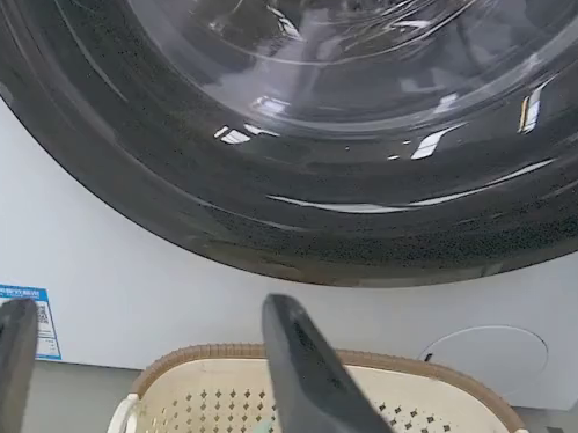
- Distance of the door at [123, 145] from the lens? Answer in m.
= 0.373
- Depth-wise, pixel [443, 310] or pixel [352, 103]: which comes first?
= pixel [352, 103]
- From the camera's point of view, which is nearer: pixel [36, 114] or pixel [260, 100]?
= pixel [36, 114]
- Measure the straight-line distance from pixel [260, 100] to the door at [123, 145]. Answer in m.
= 0.107
- Quick one: pixel [154, 10] or pixel [75, 426], which is farther out from the camera?
= pixel [75, 426]
